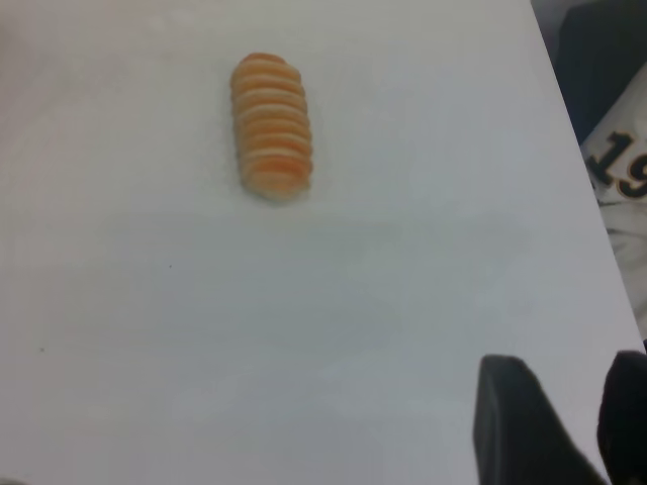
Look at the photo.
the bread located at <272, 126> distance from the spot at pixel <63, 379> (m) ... 0.241
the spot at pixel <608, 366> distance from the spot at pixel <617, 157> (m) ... 0.264
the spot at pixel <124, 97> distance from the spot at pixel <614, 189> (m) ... 0.492
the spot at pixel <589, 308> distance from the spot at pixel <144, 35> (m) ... 0.466
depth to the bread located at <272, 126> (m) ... 0.492
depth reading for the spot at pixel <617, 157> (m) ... 0.629
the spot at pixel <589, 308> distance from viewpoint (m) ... 0.481
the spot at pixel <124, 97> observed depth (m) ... 0.550
